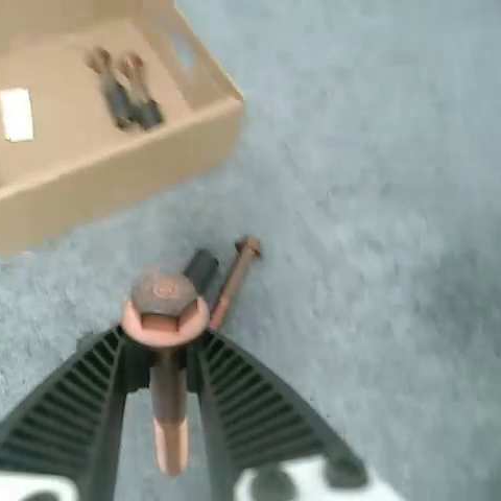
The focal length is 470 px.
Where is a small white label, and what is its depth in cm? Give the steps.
Pixel: (17, 114)
Opposite edges: (1, 117), (32, 113)
Span in the image = √((32 − 1)² + (117 − 113)²) = 31 px
True span ≈ 2.4 cm
Depth = focal length × true span ÷ span in the image = 470 × 2.4 ÷ 31 = 36.4 cm
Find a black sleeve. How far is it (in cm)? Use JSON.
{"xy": [198, 267], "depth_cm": 31.4}
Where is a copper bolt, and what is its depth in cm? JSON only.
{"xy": [164, 303], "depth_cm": 10.3}
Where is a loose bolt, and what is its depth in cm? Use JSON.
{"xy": [232, 285], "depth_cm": 31.8}
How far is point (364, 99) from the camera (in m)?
0.406
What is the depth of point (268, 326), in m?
0.318
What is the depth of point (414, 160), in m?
0.383
